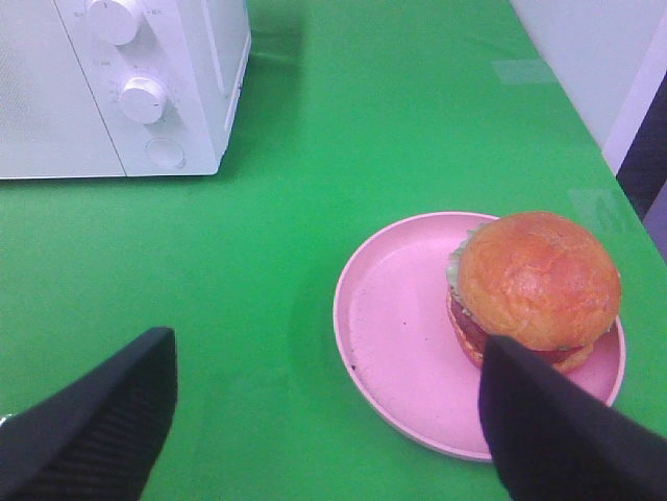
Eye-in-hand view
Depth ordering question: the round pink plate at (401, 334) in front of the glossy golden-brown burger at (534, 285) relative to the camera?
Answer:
No
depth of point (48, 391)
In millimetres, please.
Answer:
379 millimetres
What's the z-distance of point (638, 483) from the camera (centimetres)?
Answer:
6.8 centimetres
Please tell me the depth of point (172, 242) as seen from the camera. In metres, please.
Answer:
0.473 metres
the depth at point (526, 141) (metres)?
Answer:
0.552 metres
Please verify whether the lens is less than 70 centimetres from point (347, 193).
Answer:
Yes
